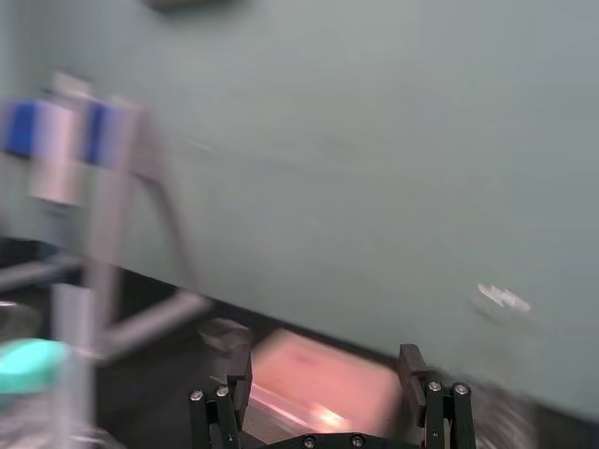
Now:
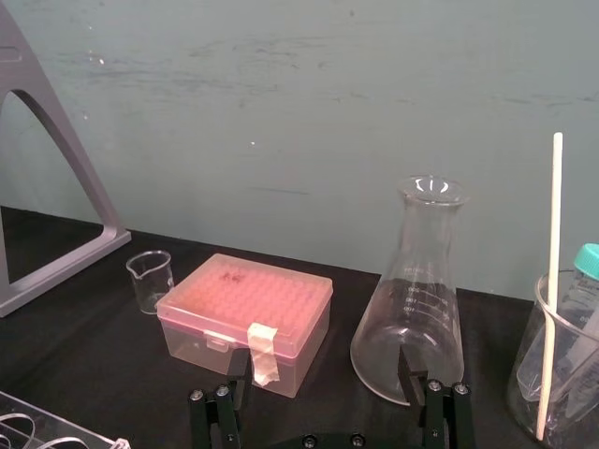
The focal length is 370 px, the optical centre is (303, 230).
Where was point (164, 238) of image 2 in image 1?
[235, 307]
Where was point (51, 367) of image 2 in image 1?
[132, 421]
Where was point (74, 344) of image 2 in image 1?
[152, 402]
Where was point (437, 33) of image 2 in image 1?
[505, 138]
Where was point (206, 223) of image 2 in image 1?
[268, 292]
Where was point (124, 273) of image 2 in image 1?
[196, 337]
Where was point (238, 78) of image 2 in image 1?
[314, 165]
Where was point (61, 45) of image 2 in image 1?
[168, 130]
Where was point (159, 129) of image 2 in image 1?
[238, 204]
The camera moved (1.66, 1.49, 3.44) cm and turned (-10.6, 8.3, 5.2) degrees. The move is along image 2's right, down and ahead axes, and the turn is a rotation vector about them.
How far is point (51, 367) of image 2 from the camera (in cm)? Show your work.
In image 1: (132, 421)
Lens distortion: small
Corrected for the turn = (132, 421) rotated by (10.6, -8.3, -5.2) degrees = (95, 368)
Parallax in x = 95 - 51 = 44 px
Pixels from centre = 95 - 303 = -208 px
Depth = (focal length × move right - pixels from centre × move ahead) / parallax = (370 × 1.66 - (-208) × 3.44) / 44 = (614.2 - (-715.52)) / 44 = 1329.72 / 44 = 30.2 cm
